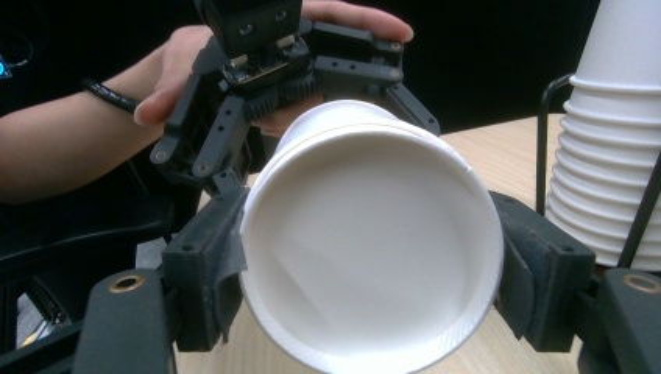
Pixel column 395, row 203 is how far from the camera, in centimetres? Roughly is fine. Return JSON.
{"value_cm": 8}

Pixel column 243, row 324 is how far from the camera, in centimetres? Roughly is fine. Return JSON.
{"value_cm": 24}

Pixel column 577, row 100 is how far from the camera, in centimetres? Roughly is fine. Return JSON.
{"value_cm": 22}

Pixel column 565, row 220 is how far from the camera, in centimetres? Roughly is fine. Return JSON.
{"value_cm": 24}

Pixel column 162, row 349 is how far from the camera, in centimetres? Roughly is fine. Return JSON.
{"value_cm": 5}

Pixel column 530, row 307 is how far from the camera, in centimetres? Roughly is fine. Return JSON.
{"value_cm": 7}

